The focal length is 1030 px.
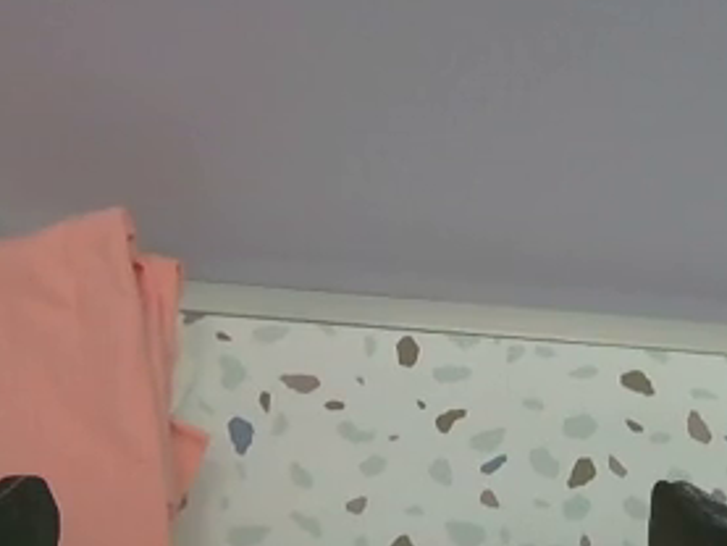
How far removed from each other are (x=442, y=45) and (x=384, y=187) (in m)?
0.094

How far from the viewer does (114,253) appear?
49.1 centimetres

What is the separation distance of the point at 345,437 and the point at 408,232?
4.63 inches

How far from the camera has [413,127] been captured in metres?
0.504

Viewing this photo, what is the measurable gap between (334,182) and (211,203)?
68 mm

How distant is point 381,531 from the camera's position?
0.492 meters

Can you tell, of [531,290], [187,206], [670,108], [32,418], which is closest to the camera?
[32,418]

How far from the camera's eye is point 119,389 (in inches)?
18.05

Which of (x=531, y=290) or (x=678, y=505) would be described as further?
(x=531, y=290)

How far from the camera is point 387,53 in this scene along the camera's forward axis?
471 mm

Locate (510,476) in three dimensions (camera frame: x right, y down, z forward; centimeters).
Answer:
(7.5, 10.4, 51.7)

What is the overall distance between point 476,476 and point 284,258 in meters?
0.164

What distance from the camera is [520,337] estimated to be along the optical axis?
22.58 inches

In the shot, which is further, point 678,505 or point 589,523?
point 589,523

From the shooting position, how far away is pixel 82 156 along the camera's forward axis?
52.8 centimetres

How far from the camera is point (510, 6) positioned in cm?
44.8

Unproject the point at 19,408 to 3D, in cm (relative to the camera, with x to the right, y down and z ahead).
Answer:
(-15.1, 6.0, 45.4)

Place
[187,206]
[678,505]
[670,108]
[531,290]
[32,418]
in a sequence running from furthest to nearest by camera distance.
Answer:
[531,290] → [187,206] → [670,108] → [32,418] → [678,505]

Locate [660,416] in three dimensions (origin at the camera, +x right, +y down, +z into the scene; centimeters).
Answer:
(16.1, 7.8, 54.6)

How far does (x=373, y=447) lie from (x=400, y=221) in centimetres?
12.2

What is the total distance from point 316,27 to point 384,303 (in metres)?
0.178

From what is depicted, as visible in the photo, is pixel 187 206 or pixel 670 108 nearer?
pixel 670 108

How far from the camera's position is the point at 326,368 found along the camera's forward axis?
0.549 meters
